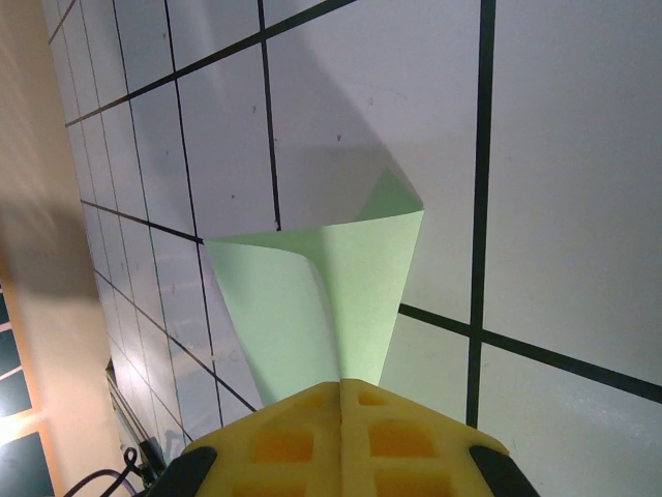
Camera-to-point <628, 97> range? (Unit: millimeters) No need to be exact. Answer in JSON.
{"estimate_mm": 80}
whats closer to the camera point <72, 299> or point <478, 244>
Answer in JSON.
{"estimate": "point <478, 244>"}
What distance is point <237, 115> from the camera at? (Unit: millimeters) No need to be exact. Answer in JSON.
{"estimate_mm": 195}
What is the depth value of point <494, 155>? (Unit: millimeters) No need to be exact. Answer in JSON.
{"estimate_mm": 103}
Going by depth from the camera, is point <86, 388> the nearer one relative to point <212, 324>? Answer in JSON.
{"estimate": false}
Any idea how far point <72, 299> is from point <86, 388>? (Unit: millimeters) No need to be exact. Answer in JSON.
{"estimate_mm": 159}
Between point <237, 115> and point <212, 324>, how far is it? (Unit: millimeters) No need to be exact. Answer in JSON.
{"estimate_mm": 143}
